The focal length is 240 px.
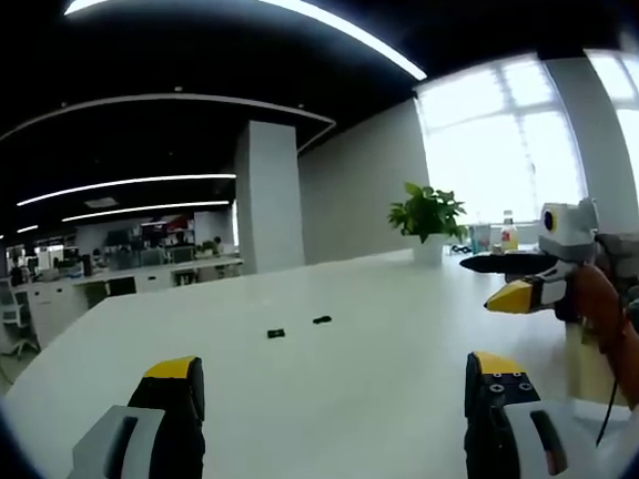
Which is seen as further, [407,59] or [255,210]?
[255,210]

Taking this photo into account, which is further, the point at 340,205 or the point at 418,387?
the point at 340,205

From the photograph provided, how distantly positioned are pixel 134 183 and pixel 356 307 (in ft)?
17.218

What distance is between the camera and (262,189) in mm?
2553

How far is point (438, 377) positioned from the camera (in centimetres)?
18.7

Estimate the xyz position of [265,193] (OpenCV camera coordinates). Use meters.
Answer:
(-0.605, -0.519, 2.575)

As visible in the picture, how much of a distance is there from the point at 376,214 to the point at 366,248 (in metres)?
0.475

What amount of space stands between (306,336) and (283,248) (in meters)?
2.365

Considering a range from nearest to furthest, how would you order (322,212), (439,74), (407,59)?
(407,59), (439,74), (322,212)

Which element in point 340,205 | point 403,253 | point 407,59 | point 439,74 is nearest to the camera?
point 403,253

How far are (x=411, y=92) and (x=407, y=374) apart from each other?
298.6cm

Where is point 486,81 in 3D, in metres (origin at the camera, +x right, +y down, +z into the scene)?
(1.686, -1.681, 1.554)

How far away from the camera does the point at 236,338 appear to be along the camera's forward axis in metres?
0.343

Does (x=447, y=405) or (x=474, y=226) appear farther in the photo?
(x=474, y=226)

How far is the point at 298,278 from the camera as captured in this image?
0.874m

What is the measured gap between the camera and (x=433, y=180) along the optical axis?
7.461 feet

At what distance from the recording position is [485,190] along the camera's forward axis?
1.845m

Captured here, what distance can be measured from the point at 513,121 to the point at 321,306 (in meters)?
2.439

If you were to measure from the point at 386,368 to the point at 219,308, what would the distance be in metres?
0.443

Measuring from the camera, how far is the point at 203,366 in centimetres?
24.8

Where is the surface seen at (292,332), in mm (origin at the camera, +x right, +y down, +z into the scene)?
(-46, 152, 367)

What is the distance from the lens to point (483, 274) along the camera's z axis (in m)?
0.596

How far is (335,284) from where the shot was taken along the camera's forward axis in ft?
2.368
